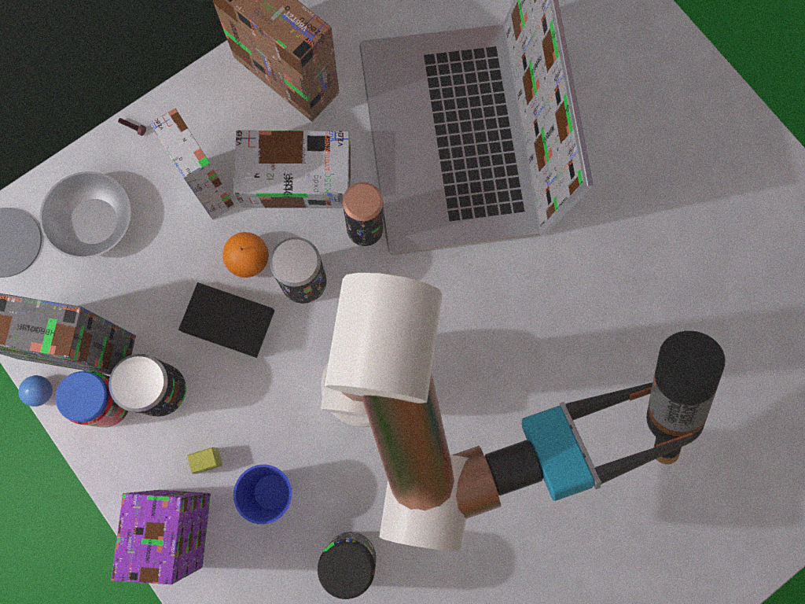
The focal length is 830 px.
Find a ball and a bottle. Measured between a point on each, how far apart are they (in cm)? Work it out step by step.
Ball: at (35, 391), depth ≈ 111.5 cm
Bottle: at (683, 387), depth ≈ 77.5 cm
Gap in the image plane ≈ 75.6 cm
Depth gap = 111.5 − 77.5 = 34.0 cm
Distance = √(gap in the image plane² + depth gap²) = √(75.6² + 34.0²) = 82.9 cm
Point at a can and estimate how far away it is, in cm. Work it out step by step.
Pixel: (363, 213)
Edges: (344, 215), (383, 213)
Size in the image = √((383 − 344)² + (215 − 213)²) = 39 px
True size ≈ 5.1 cm
Depth = focal length × true size / size in the image = 830 × 5.1 / 39 = 108.5 cm
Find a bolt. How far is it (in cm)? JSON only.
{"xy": [134, 127], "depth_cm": 122.3}
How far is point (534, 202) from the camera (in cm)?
121.1
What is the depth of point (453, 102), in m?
1.238
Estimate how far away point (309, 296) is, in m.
1.143
